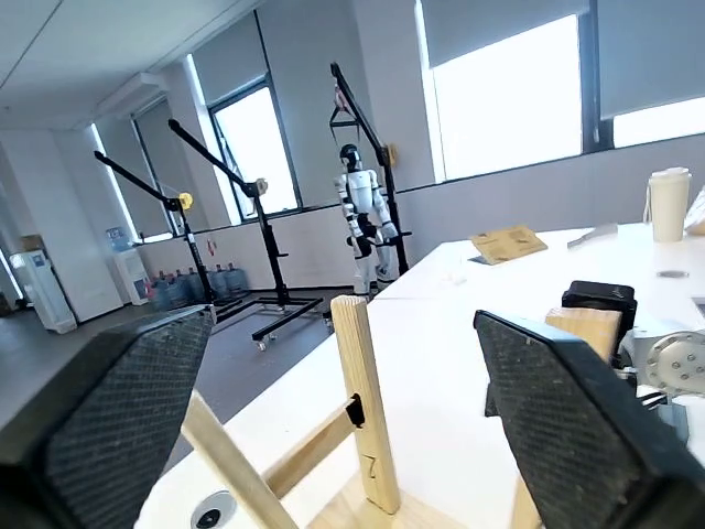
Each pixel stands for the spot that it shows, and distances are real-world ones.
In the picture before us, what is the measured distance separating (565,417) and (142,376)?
0.281 ft

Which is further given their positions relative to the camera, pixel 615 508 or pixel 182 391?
pixel 182 391

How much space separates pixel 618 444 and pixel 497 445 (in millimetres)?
377

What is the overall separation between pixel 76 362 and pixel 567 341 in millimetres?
102

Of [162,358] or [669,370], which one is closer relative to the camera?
[162,358]

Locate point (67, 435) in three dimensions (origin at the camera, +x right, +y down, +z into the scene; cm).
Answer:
(-5.2, 2.7, 6.0)

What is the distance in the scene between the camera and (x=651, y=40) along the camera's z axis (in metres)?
1.717

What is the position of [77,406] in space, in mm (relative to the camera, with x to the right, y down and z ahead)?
(-51, 22, 62)

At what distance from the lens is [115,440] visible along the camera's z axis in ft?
0.219

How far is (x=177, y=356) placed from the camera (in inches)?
3.19

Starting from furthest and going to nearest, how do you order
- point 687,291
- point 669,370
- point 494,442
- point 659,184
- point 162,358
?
point 659,184 > point 687,291 > point 494,442 > point 669,370 > point 162,358

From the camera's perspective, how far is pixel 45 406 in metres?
0.063

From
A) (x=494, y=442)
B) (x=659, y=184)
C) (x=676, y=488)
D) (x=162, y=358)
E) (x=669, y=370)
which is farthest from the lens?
(x=659, y=184)

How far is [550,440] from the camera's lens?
6.9 centimetres

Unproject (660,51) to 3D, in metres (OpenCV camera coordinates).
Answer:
(1.616, -1.245, 1.715)

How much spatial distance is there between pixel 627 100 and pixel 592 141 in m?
0.250

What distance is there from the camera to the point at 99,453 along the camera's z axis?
65mm

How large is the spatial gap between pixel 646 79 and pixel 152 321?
8.630 feet

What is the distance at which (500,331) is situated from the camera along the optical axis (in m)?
0.087

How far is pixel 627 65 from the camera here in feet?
5.946

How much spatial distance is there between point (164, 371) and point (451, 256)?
3.908ft

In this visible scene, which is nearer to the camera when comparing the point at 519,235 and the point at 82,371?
the point at 82,371

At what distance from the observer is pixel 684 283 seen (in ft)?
2.108
